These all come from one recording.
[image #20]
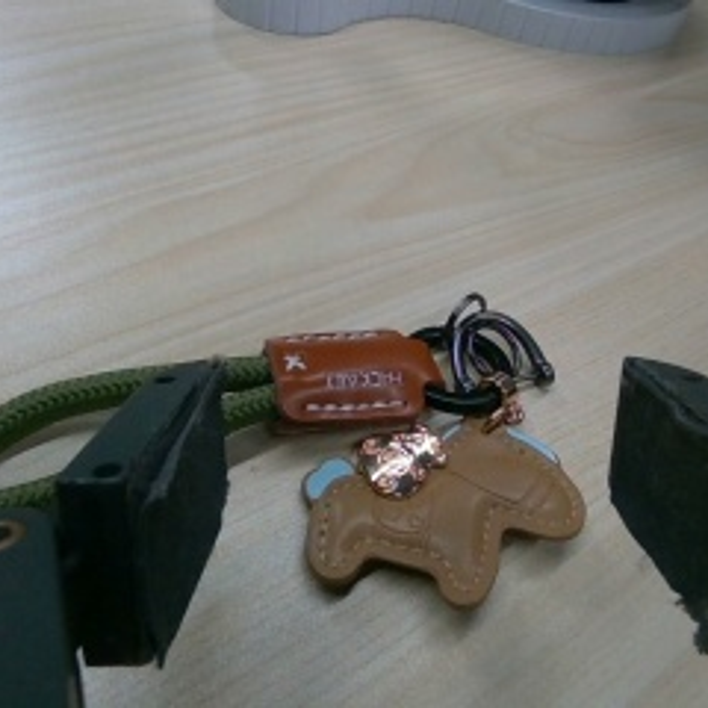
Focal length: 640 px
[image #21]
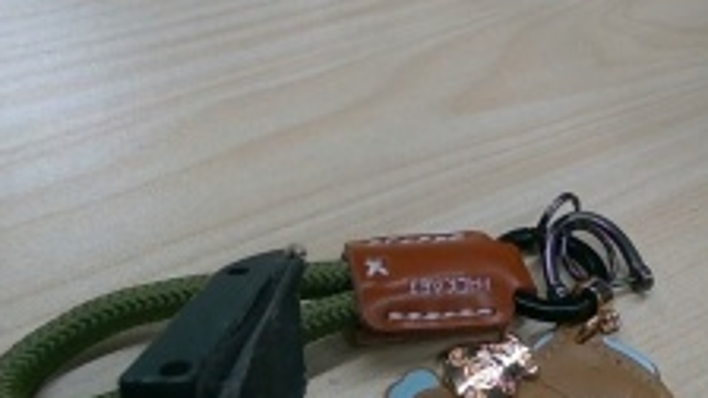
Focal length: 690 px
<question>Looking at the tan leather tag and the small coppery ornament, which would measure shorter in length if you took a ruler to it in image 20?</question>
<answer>the small coppery ornament</answer>
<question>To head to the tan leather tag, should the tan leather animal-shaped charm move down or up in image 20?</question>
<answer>up</answer>
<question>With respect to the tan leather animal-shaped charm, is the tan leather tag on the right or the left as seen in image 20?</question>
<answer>left</answer>
